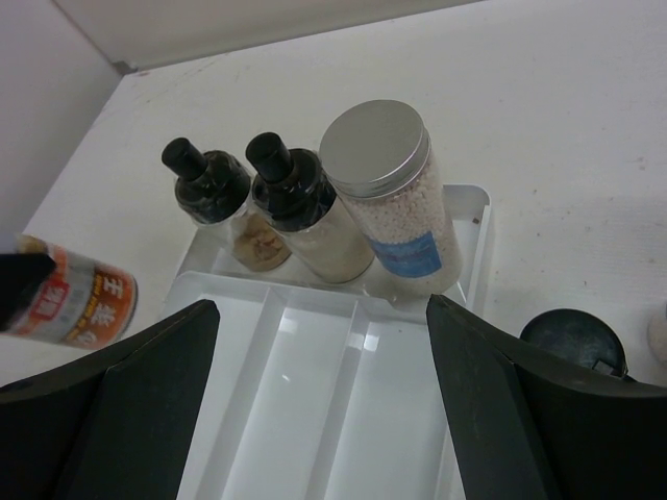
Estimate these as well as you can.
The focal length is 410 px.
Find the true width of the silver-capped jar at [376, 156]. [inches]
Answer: 2.0 in
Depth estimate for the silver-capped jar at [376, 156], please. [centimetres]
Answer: 20.5 cm
